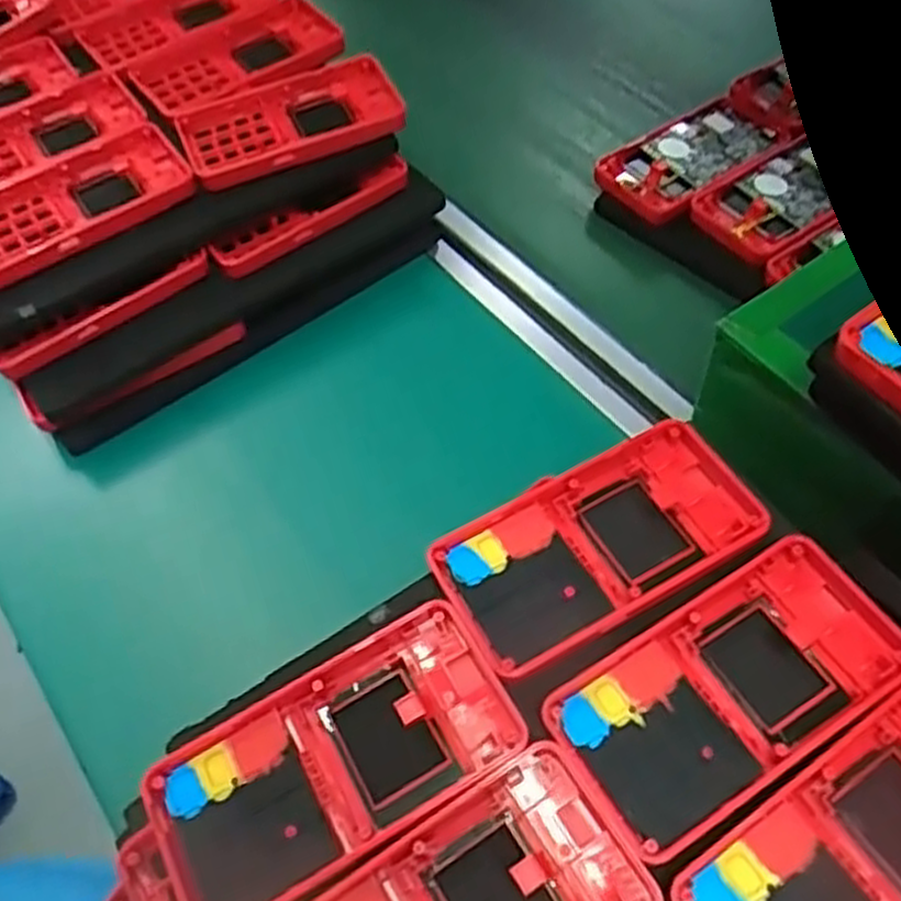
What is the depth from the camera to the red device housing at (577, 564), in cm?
32.9
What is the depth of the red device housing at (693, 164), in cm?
56.7
